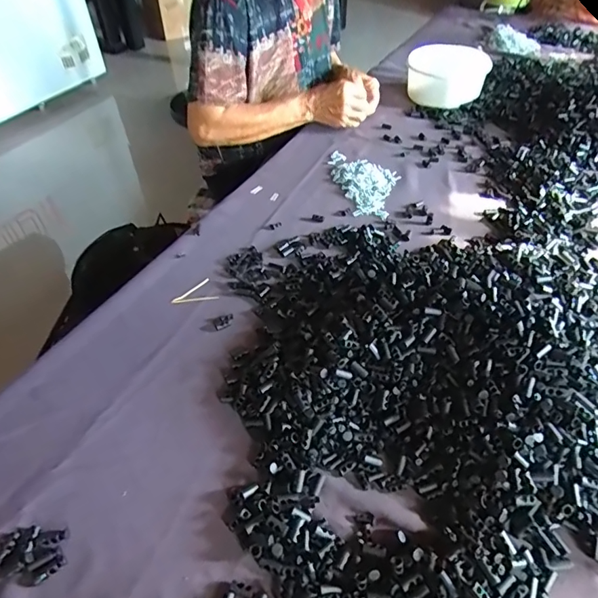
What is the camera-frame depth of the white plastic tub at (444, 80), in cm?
94.4
